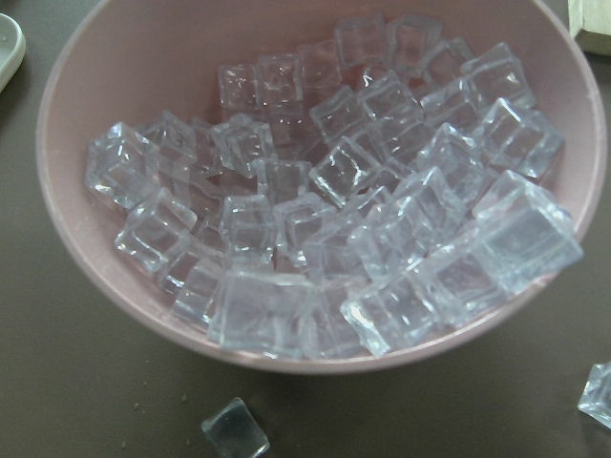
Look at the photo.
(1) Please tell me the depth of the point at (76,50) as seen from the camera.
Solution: 17.6 centimetres.
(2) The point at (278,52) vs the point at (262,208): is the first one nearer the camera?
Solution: No.
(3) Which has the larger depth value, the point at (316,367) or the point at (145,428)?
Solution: The point at (145,428).
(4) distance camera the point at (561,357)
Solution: 21.5 centimetres.
